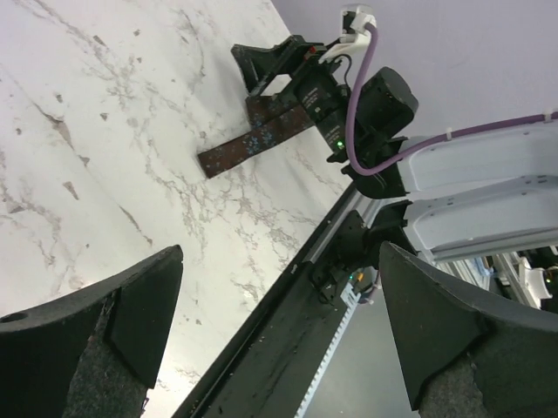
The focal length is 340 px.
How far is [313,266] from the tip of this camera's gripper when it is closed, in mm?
410

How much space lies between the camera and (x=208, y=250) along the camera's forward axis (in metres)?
0.434

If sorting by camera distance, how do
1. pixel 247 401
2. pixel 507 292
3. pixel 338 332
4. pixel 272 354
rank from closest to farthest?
pixel 247 401 → pixel 272 354 → pixel 338 332 → pixel 507 292

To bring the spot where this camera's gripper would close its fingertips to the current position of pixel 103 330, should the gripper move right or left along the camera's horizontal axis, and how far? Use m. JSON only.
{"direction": "left", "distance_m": 0.044}

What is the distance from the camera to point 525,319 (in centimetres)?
7.0

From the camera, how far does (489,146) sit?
37.2 centimetres

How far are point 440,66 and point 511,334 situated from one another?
0.703 meters

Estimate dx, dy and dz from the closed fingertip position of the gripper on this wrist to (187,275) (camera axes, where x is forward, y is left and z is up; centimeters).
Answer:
(25.5, 11.3, -5.8)

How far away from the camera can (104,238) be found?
352 millimetres

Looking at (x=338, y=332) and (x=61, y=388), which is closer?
(x=61, y=388)

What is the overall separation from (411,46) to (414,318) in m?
0.676

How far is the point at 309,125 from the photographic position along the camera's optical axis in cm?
61.3

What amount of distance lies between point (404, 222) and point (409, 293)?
1.287ft

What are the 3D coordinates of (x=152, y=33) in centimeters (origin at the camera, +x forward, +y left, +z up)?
(46.2, 18.0, 24.2)

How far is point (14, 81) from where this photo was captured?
1.095 feet

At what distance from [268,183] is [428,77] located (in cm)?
39.9

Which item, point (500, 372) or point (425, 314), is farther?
point (425, 314)

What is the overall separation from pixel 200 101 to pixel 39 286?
1.013ft

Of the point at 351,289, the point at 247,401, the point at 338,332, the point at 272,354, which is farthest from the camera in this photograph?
the point at 351,289

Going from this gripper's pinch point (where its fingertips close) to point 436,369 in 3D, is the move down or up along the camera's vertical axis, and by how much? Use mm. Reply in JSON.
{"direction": "down", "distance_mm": 26}

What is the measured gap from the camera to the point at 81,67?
15.10 inches

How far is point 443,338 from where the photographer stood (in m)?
0.090

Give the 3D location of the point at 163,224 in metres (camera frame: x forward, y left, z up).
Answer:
(0.401, 0.142, -0.016)

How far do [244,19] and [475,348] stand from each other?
2.172 ft

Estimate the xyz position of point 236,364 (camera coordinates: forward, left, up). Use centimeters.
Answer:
(41.7, 5.8, -18.8)

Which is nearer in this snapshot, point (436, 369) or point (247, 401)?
point (436, 369)

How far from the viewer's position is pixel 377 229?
1.687ft
